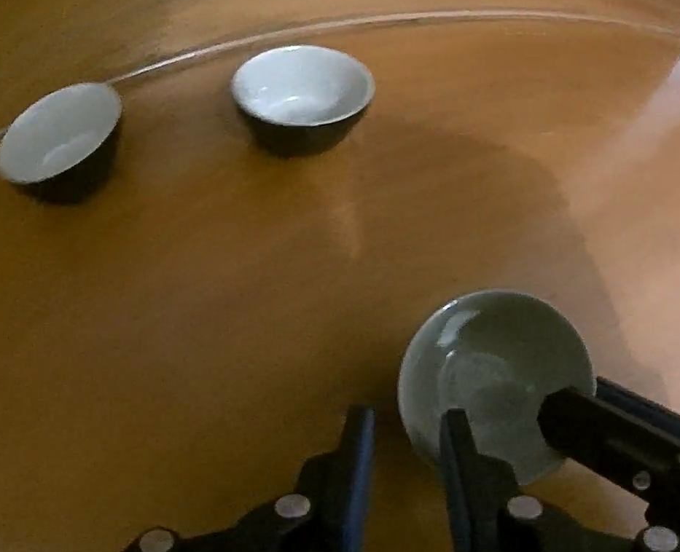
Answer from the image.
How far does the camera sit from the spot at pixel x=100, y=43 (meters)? 0.189 meters
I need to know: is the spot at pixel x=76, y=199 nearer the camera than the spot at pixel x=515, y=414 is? no
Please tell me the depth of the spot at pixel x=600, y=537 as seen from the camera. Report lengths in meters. 0.060 meters
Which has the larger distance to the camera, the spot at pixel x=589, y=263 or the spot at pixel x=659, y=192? the spot at pixel x=659, y=192
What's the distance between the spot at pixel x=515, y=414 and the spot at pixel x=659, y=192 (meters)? 0.207 meters
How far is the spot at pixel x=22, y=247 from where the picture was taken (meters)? 0.162 meters
